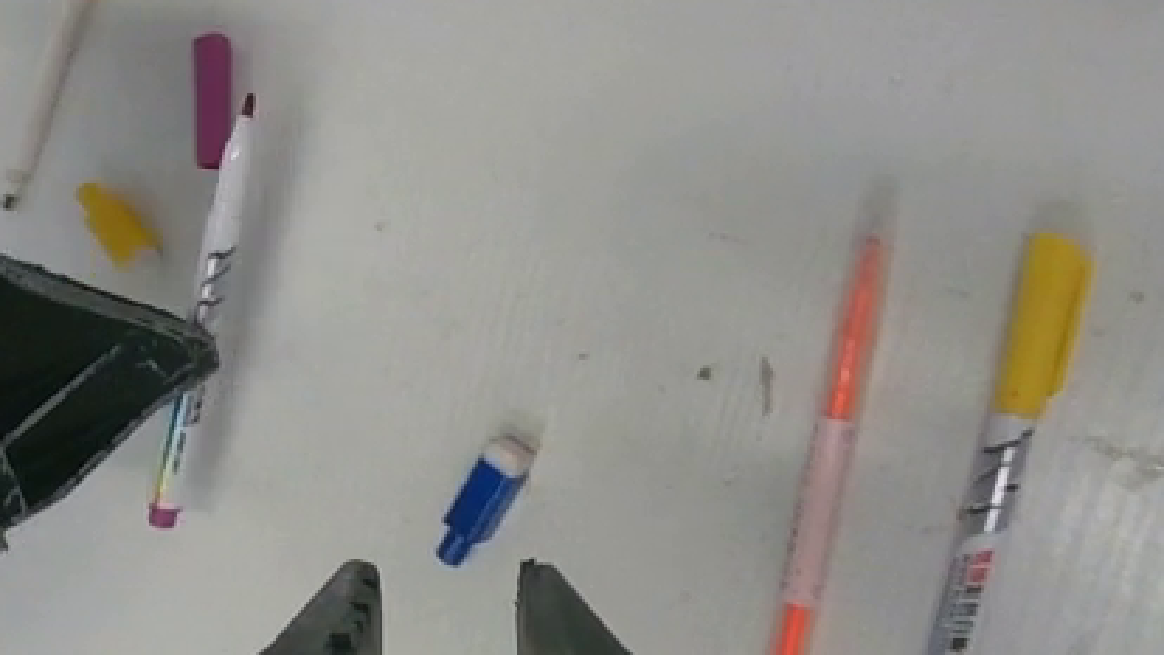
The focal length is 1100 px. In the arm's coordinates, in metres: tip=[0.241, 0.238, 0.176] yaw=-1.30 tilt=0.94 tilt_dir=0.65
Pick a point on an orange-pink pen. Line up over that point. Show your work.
Orange-pink pen: at (828, 468)
Spot straight below the gripper: (725, 509)
Error right in the picture ≈ 0.027 m
Error up in the picture ≈ 0.012 m
Picture right, in the arm's axes = (cos(yaw), sin(yaw)) = (cos(-1.30), sin(-1.30)) = (0.267, -0.964)
Picture up, in the arm's axes = (-sin(yaw), cos(yaw)) = (0.964, 0.267)
Move = error right * picture right + error up * picture up = 0.027 * (0.267, -0.964) + 0.012 * (0.964, 0.267) = (0.019, -0.023) m
New position = tip + move = (0.241, 0.238) + (0.019, -0.023) = (0.260, 0.215) m
Length of the move = sqrt(0.019^2 + (-0.023)^2) = 0.030 m
Lined up before the move (within 0.02 m)? 0.030 >= 0.02, so no
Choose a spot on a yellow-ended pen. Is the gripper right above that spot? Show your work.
Yellow-ended pen: at (1058, 268)
Spot straight below the gripper: (725, 509)
Error right in the picture ≈ 0.077 m
Error up in the picture ≈ 0.058 m
Picture right, in the arm's axes = (cos(yaw), sin(yaw)) = (cos(-1.30), sin(-1.30)) = (0.267, -0.964)
Picture up, in the arm's axes = (-sin(yaw), cos(yaw)) = (0.964, 0.267)
Move = error right * picture right + error up * picture up = 0.077 * (0.267, -0.964) + 0.058 * (0.964, 0.267) = (0.076, -0.059) m
New position = tip + move = (0.241, 0.238) + (0.076, -0.059) = (0.317, 0.179) m
Length of the move = sqrt(0.076^2 + (-0.059)^2) = 0.096 m
Lined up (within 0.02 m)? 0.096 >= 0.02, so no
